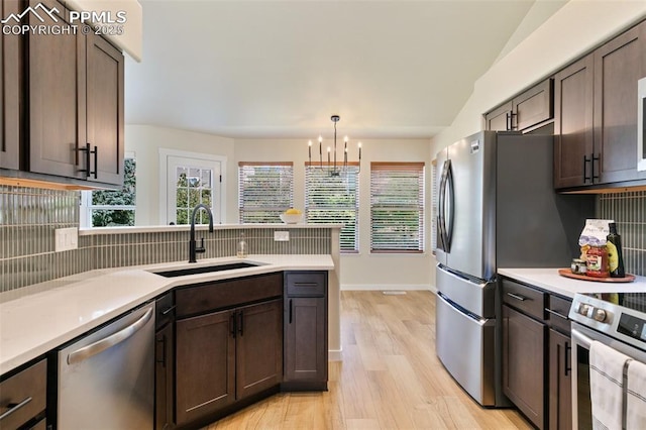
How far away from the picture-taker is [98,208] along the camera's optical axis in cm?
456

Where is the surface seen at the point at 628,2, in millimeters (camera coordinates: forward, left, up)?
(1762, -1648, 1147)

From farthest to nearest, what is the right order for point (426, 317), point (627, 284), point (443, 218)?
point (426, 317), point (443, 218), point (627, 284)

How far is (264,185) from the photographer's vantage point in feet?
18.4

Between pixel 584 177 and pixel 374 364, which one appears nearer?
pixel 584 177

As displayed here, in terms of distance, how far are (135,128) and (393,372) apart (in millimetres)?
4589

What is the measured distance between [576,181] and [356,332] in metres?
2.52

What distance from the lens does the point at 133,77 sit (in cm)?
380

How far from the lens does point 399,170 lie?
18.5 ft

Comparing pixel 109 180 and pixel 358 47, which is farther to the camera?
pixel 358 47

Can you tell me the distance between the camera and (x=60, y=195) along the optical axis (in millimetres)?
1850

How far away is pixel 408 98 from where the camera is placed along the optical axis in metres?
4.27

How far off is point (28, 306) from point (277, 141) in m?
4.61

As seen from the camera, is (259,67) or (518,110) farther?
(259,67)

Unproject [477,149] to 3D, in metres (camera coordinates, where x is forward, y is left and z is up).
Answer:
(2.29, -1.09, 0.46)

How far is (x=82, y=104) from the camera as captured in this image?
159 cm

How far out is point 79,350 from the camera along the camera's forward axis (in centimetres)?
112

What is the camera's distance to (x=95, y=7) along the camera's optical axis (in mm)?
1631

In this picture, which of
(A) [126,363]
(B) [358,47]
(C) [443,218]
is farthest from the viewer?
(B) [358,47]

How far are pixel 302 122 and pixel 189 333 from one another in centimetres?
355

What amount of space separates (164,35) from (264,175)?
2.66 m

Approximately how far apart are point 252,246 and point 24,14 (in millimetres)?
2042

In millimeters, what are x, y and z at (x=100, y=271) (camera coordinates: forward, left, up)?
(2061, 1405, -354)
